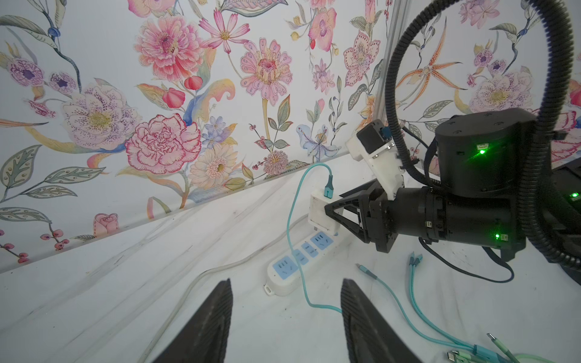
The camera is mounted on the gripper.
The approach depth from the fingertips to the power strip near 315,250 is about 21.6 cm.
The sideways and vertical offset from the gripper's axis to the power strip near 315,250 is 5.2 cm right and 19.5 cm down.
